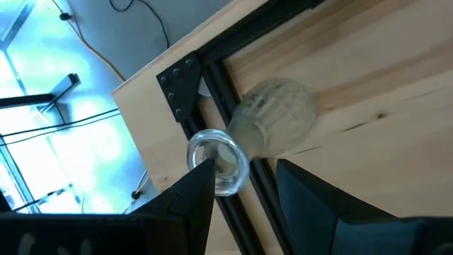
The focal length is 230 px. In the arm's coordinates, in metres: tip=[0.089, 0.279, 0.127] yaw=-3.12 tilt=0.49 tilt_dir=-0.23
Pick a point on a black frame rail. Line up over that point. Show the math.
Black frame rail: pixel (202, 64)
Going straight down, the gripper lands at: (251, 167)
Error right in the picture ≈ -0.101 m
Error up in the picture ≈ 0.055 m
Picture right, in the arm's axes = (cos(yaw), sin(yaw)) = (cos(-3.12), sin(-3.12)) = (-1.000, -0.022)
Picture up, in the arm's axes = (-sin(yaw), cos(yaw)) = (0.022, -1.000)
Move = error right * picture right + error up * picture up = -0.101 * (-1.000, -0.022) + 0.055 * (0.022, -1.000) = (0.102, -0.053) m
Target = tip + move = (0.089, 0.279) + (0.102, -0.053) = (0.191, 0.226) m
Length of the move = sqrt(0.102^2 + (-0.053)^2) = 0.115 m
Lined up to begin with (within 0.02 m)? 0.115 >= 0.02, so no
